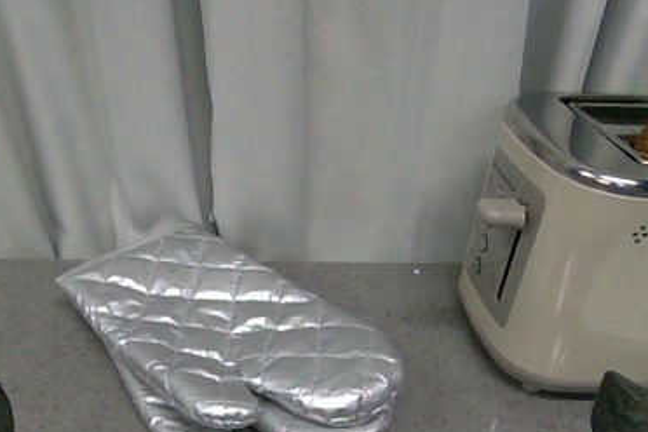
the toaster near (610,260) offset from gripper (L/R) (cm; count right as positive)	23.5
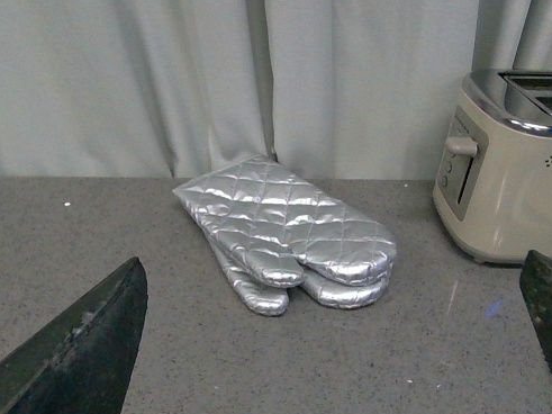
the toaster near (542,172) offset from gripper (L/R) (cm; positive means right)	24.2
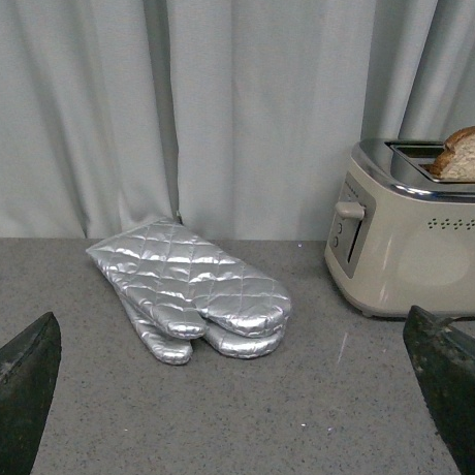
the toaster near (419,240) offset from gripper (L/R) (cm; count right as positive)	24.0
